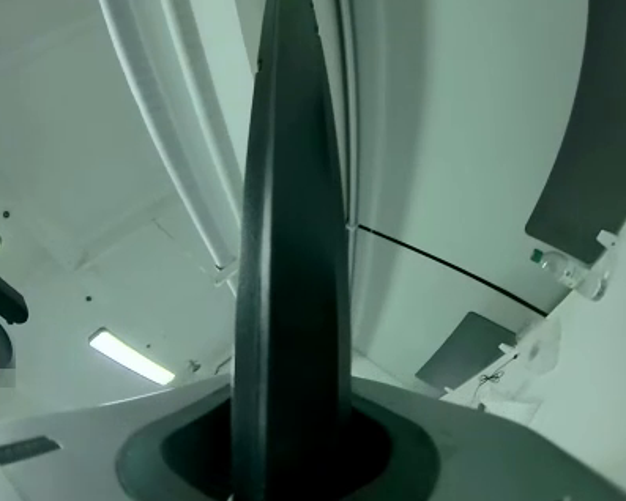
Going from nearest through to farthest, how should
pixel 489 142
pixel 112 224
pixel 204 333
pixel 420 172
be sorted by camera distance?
pixel 489 142
pixel 420 172
pixel 112 224
pixel 204 333

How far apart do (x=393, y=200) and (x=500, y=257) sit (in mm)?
613

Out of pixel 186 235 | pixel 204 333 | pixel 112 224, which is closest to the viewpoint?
pixel 112 224

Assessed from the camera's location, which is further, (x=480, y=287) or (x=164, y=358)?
(x=164, y=358)

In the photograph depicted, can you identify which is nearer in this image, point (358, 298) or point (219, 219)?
point (219, 219)

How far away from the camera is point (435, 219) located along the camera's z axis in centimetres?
116.7

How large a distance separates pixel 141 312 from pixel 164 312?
0.941 ft

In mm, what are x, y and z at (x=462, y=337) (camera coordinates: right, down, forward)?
(735, 415, 1044)

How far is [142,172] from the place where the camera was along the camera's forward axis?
5.305ft

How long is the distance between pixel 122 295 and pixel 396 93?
9.030 feet

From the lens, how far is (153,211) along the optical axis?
183.5 centimetres

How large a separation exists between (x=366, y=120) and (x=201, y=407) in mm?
1265

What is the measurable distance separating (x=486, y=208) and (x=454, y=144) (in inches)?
12.34

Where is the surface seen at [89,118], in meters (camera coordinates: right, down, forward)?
(-1.564, -0.975, 1.133)

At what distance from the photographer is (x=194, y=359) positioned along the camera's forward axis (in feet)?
10.105

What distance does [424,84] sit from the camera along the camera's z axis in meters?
0.807

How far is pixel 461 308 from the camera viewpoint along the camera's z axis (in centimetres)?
136.5

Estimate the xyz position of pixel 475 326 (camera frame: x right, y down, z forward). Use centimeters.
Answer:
(73.2, 33.3, 95.4)

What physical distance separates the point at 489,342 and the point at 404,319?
896 mm

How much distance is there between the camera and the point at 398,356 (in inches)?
87.88

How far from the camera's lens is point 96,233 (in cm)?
151.4

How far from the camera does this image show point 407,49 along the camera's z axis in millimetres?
751

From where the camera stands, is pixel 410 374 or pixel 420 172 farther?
pixel 410 374
